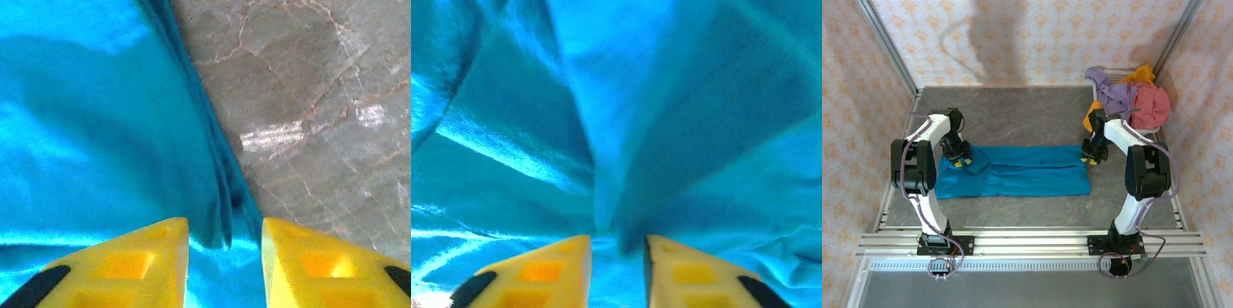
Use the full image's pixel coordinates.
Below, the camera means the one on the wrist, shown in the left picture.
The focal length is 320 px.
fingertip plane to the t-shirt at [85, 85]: 4 centimetres
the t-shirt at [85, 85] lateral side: left
